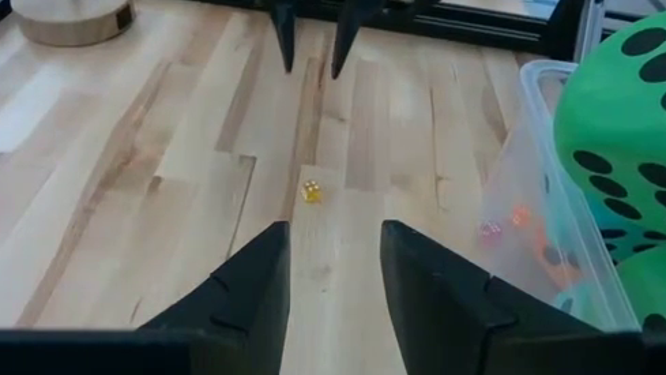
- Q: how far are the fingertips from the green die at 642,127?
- About 0.143 m
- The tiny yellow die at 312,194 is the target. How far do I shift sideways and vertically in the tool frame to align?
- Right 0.001 m, down 0.113 m
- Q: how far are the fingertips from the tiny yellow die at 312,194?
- About 0.296 m
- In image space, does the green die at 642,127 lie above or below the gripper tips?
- Above
